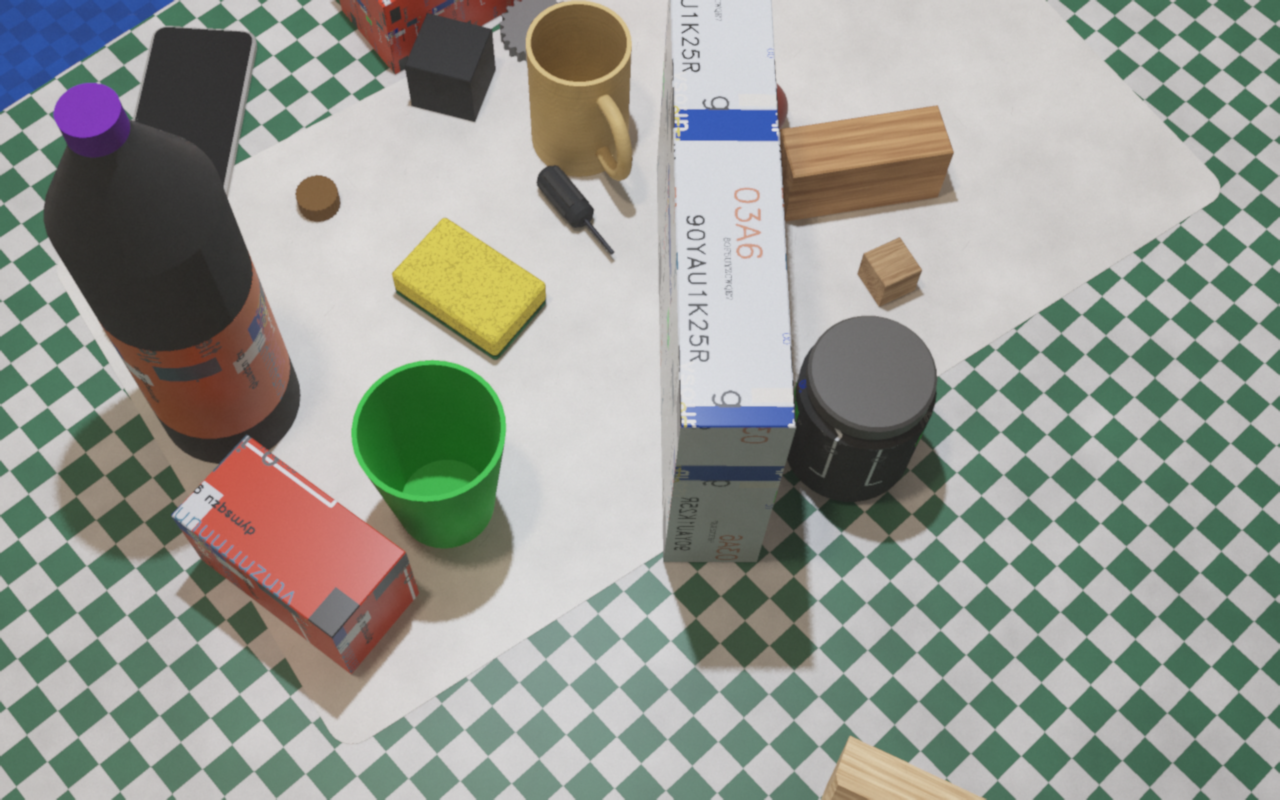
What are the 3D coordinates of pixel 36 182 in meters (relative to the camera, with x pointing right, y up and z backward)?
(-0.408, 0.147, -1.053)

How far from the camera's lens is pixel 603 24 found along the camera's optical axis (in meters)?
1.013

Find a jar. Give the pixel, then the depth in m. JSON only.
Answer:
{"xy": [861, 407], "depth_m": 0.879}

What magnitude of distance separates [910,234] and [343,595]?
0.455 m

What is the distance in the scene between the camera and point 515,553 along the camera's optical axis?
951mm

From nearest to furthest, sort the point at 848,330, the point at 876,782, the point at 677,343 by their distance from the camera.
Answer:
the point at 876,782 < the point at 677,343 < the point at 848,330

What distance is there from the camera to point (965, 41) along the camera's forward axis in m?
1.125

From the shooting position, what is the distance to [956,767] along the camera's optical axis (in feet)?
2.964

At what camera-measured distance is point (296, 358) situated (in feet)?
3.288

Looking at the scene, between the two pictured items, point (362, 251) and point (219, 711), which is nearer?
point (219, 711)

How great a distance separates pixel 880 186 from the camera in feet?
3.405

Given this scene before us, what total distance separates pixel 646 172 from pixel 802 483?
0.814 feet

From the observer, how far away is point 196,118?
3.504 feet

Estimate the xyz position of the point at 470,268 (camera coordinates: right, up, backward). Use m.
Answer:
(-0.109, 0.085, -1.004)

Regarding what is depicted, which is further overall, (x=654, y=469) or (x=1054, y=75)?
(x=1054, y=75)

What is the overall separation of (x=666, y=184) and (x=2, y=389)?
441 mm

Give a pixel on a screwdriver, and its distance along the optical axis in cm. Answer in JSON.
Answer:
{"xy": [568, 200], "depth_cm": 103.5}

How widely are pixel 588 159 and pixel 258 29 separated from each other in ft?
0.874

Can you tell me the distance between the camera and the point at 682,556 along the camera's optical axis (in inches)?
37.07
